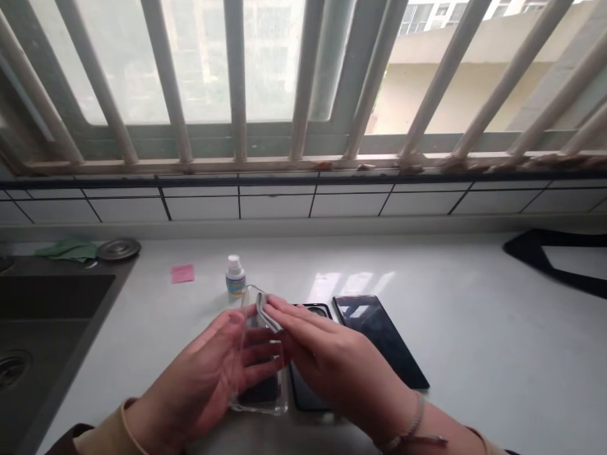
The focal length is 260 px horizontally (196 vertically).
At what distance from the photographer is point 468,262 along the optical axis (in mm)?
605

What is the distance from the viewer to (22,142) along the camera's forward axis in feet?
1.210

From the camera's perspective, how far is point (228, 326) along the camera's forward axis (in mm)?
256

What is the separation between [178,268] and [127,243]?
0.141 metres

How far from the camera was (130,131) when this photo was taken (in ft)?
1.274

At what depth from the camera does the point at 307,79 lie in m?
0.389

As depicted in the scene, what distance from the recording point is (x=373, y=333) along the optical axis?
41.4cm

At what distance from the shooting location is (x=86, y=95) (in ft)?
12.634

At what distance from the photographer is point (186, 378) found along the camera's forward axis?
0.215 meters

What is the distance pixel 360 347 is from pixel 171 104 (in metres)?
0.486

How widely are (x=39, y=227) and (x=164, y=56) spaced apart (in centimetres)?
52.4

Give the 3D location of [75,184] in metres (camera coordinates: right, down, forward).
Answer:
(-0.421, -0.108, 0.408)

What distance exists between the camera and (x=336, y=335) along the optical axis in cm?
27.3

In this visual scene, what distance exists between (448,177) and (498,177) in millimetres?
89

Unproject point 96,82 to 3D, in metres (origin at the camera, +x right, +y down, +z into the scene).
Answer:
(-0.296, -0.281, 0.321)

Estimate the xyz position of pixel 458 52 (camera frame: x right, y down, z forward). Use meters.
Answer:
(0.201, -0.316, 0.411)

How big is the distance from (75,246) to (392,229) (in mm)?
663

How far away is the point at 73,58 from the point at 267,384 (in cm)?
527.7
